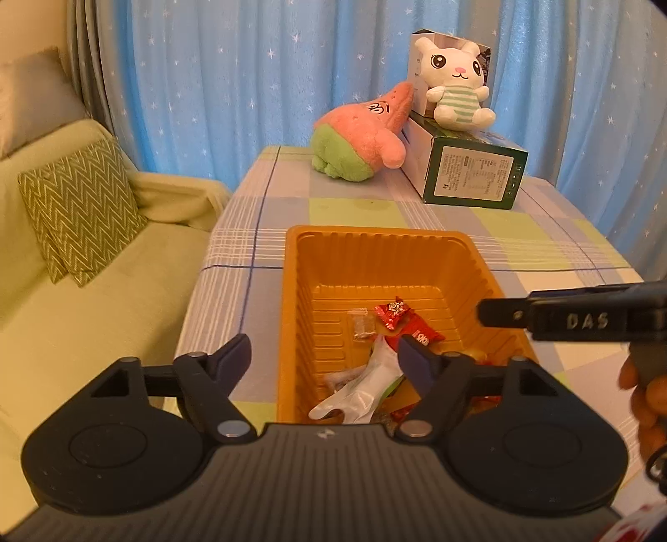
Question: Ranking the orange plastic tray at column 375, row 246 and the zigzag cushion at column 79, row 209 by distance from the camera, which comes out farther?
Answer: The zigzag cushion.

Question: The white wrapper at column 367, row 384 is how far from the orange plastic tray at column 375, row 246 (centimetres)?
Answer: ~16.7 centimeters.

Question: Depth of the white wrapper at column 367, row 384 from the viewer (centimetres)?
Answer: ~21.9 centimeters.

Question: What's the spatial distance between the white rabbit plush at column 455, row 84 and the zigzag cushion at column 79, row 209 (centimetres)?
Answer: ~103.4 centimeters.

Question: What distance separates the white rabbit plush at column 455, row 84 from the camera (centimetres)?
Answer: ~43.7 centimeters.

